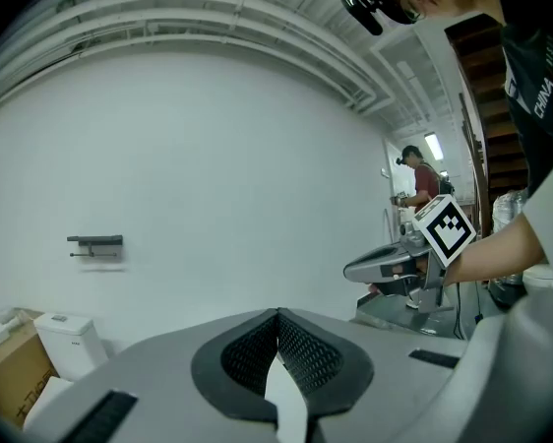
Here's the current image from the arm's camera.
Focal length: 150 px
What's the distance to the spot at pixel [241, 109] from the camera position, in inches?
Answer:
35.0 in.
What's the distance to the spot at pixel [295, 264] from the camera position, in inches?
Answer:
38.1 in.
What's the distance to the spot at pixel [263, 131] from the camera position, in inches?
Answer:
37.3 in.
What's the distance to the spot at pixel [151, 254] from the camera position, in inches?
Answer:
23.9 in.
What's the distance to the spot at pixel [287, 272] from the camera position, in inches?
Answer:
36.8 in.
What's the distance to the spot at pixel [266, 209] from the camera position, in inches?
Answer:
35.7 in.
